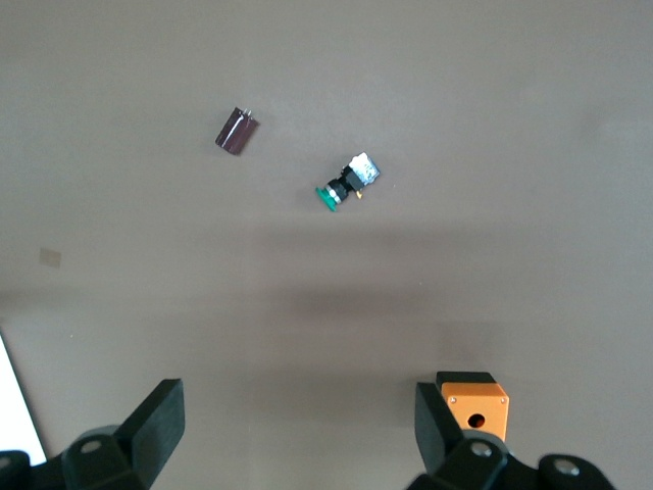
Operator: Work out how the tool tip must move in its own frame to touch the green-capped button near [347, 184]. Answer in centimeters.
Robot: Right by 3.7 centimeters, up by 9.8 centimeters, forward by 34.0 centimeters.
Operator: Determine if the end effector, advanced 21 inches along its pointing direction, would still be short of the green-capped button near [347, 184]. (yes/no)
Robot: No.
